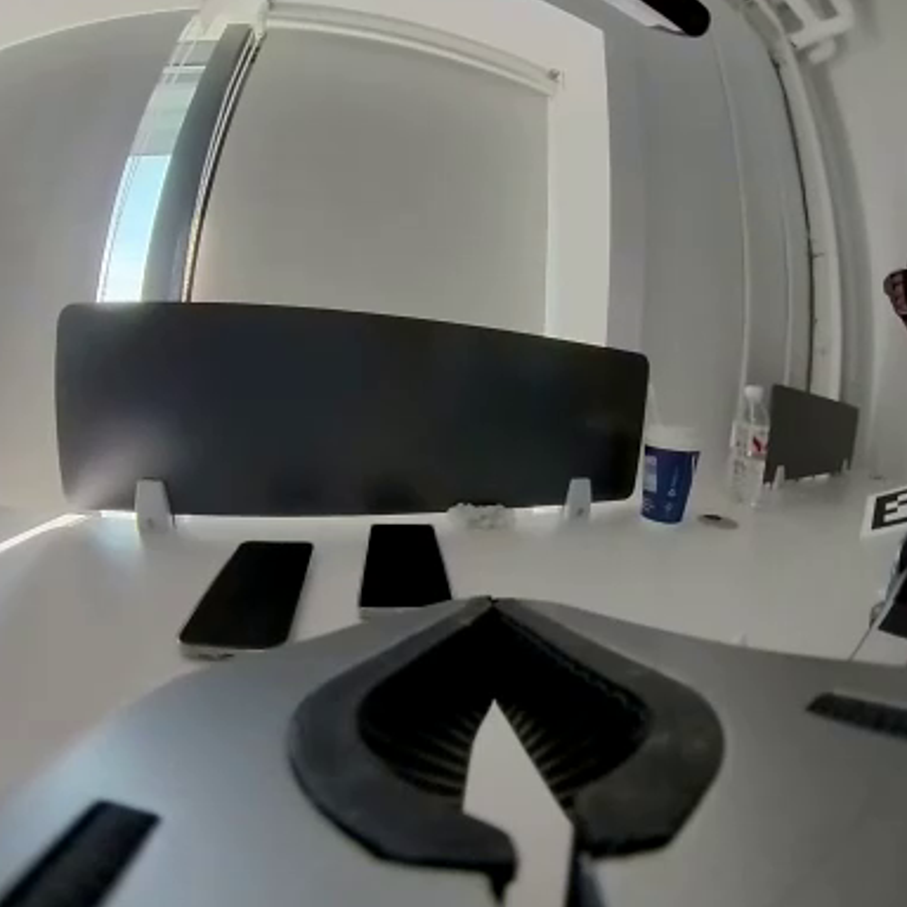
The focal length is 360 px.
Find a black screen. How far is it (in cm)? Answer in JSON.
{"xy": [355, 412], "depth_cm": 38.4}
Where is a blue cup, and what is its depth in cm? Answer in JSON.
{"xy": [671, 478], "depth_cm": 45.9}
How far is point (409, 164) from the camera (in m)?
0.598
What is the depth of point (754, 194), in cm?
81.8
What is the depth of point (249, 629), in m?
0.193
